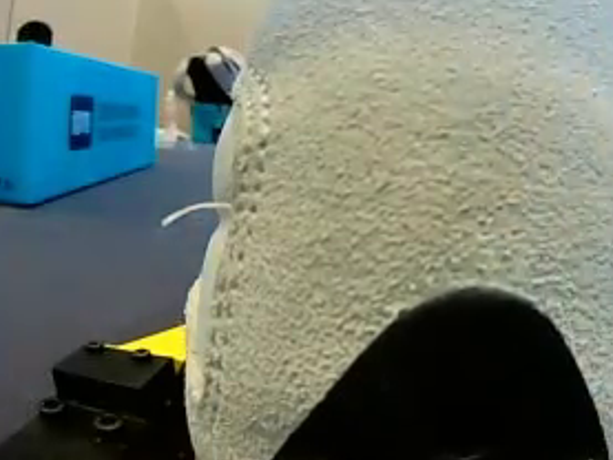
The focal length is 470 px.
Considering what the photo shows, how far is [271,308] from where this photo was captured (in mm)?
69

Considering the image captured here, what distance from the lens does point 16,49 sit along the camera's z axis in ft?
1.084

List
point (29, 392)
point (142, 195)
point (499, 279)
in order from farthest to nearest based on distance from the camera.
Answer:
point (142, 195)
point (29, 392)
point (499, 279)

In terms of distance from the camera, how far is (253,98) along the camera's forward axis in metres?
0.072

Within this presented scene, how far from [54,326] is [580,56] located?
20.7 centimetres

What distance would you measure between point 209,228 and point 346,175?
315mm

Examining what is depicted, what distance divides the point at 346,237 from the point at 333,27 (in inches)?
1.28

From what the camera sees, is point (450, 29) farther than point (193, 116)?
No

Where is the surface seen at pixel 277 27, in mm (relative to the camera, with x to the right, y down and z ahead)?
(-6, -33, 72)

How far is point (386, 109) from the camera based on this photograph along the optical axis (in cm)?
6.5

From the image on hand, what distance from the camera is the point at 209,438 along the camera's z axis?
74 mm

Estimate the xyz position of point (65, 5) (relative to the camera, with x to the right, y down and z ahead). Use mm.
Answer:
(-1402, -1137, 2137)

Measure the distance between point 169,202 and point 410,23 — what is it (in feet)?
1.359

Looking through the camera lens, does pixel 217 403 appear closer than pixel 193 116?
Yes

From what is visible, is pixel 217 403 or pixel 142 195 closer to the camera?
pixel 217 403

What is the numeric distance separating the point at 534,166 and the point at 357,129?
2.7 centimetres

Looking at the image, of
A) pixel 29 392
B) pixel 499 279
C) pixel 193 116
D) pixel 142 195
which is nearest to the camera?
pixel 499 279

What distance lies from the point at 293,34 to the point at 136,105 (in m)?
0.602

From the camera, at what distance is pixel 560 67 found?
0.205 feet

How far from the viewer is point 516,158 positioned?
2.43 inches

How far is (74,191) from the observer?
454mm

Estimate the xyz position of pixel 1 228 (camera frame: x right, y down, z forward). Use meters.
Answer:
(-0.232, 0.011, 0.300)

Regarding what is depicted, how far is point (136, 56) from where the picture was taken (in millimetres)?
2487
